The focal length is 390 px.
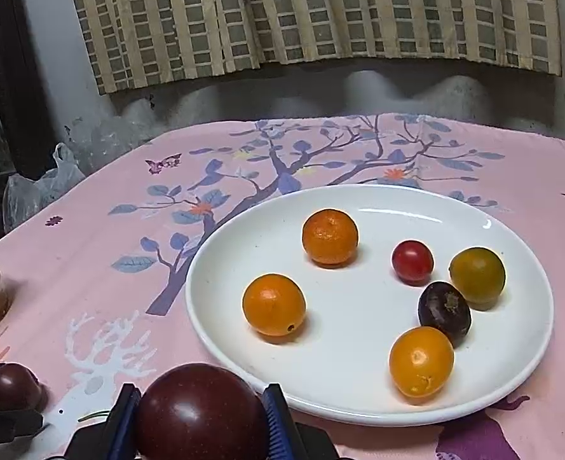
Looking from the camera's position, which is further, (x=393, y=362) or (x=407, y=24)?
(x=407, y=24)

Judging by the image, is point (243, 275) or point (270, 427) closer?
point (270, 427)

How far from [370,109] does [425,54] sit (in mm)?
241

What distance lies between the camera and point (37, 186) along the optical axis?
3.701 ft

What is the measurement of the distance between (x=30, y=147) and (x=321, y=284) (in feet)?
5.12

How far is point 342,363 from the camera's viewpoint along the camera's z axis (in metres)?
0.22

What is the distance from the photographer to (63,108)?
142.3cm

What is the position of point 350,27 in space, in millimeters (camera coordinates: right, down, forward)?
(202, -538, 937)

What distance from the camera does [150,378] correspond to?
0.22 metres

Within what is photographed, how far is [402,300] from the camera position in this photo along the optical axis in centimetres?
26.2

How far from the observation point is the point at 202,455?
0.09 m

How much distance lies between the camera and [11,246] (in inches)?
16.69

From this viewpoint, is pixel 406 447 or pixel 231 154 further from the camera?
pixel 231 154

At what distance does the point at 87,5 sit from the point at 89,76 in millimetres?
316

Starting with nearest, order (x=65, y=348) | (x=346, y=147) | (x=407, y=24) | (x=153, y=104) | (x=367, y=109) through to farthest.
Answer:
(x=65, y=348), (x=346, y=147), (x=407, y=24), (x=367, y=109), (x=153, y=104)

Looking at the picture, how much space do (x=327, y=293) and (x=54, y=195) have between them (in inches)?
46.01

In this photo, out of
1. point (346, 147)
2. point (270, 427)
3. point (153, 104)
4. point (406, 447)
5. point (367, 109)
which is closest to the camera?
point (270, 427)

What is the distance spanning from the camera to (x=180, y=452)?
0.09 metres

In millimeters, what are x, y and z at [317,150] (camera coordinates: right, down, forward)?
(51, -112, 545)

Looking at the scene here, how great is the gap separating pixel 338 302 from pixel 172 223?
223 mm

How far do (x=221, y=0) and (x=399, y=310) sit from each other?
888 mm

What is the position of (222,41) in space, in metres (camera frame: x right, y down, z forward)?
(-0.127, -0.483, 0.905)

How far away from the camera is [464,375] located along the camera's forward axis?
0.649 ft
